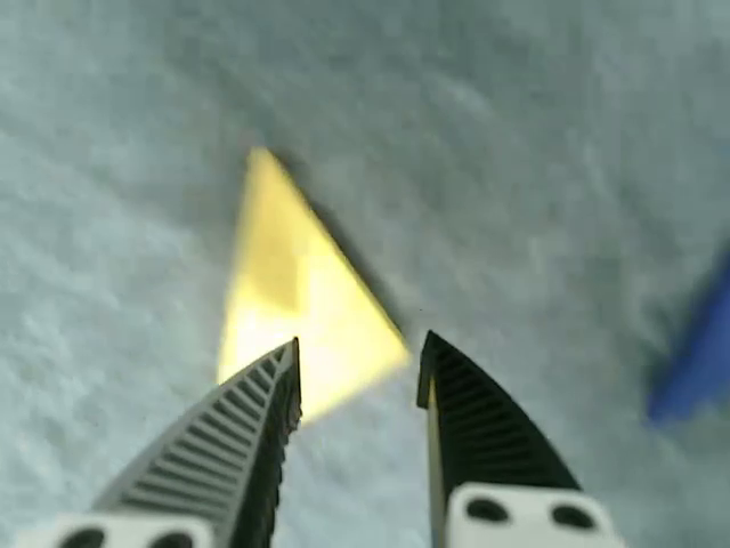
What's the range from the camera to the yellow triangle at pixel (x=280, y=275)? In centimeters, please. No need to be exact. 13
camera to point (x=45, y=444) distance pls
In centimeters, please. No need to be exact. 15
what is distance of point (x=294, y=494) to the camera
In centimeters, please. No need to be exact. 17
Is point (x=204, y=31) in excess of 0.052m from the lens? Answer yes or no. Yes.
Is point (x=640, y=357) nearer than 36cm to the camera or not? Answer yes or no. Yes.
